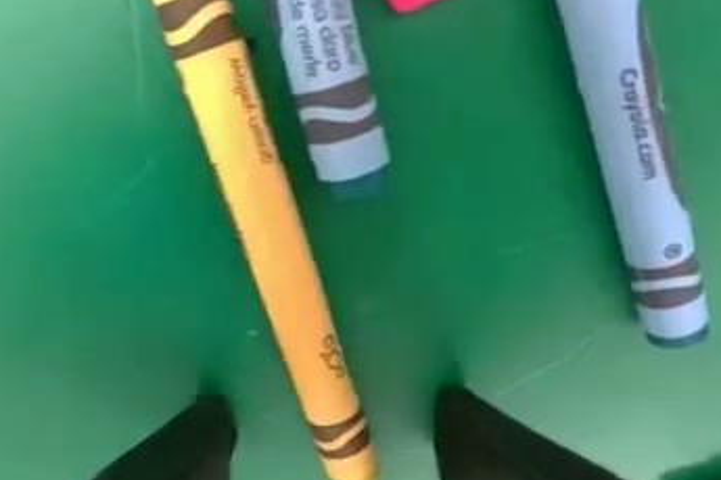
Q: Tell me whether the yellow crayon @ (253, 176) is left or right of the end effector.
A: Left.
